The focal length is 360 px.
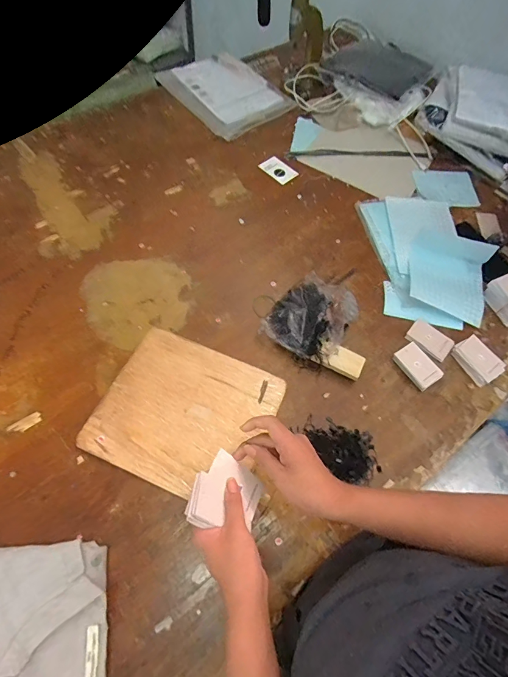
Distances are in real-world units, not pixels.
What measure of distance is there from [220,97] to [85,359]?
83.0cm

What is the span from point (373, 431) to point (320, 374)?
0.445ft

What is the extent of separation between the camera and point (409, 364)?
672 millimetres

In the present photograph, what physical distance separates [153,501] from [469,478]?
31.47 inches

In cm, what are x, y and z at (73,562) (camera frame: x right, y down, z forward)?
(-24.3, 30.2, 48.5)

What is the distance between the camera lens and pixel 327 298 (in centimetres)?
69.5

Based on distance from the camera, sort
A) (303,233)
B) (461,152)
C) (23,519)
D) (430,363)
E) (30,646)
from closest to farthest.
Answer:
(30,646) < (23,519) < (430,363) < (303,233) < (461,152)

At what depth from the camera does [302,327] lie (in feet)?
2.162

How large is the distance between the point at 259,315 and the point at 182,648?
53.7cm

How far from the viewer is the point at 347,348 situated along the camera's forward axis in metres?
0.699

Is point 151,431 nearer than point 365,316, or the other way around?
point 151,431

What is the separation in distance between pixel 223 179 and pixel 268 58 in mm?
616

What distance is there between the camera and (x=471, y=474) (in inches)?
36.55

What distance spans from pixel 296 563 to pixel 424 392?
369 millimetres

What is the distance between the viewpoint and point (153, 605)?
506 millimetres

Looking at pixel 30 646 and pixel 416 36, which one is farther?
pixel 416 36

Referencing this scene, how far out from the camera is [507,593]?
0.256 meters

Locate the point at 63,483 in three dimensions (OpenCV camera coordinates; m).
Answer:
(-0.302, 0.231, 0.571)

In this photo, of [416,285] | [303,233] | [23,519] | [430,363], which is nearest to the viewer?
[23,519]

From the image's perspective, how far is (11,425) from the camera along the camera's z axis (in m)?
0.609

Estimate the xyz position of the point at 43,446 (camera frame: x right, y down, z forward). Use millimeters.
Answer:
(-347, 178, 593)

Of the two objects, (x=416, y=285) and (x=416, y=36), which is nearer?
(x=416, y=285)

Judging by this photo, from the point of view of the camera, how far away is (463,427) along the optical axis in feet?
2.111
